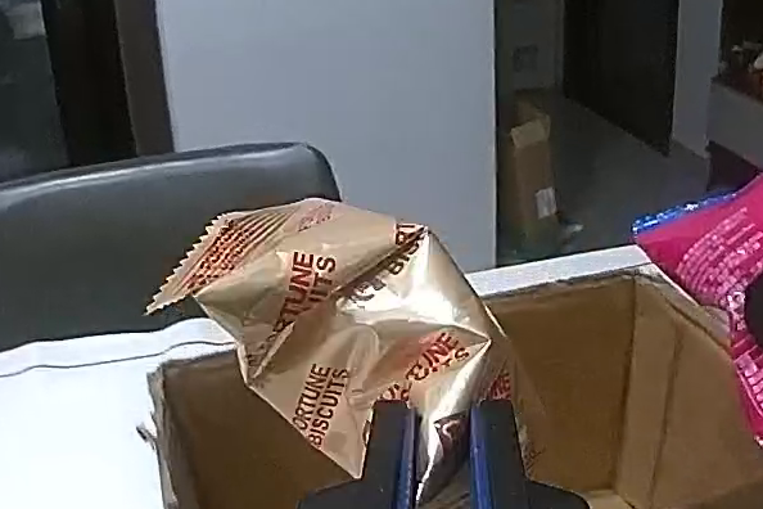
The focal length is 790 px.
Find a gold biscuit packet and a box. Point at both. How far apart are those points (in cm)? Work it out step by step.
Gold biscuit packet: at (346, 310), depth ≈ 14.9 cm
Box: at (645, 431), depth ≈ 39.0 cm
Offset across the image ≈ 15.4 cm
Depth offset = 39.0 - 14.9 = 24.1 cm
Distance = √(offset across the image² + depth offset²) = √(15.4² + 24.1²) = 28.6 cm
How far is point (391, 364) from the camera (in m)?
0.139
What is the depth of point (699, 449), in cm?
35.0
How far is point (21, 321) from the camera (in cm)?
61.6
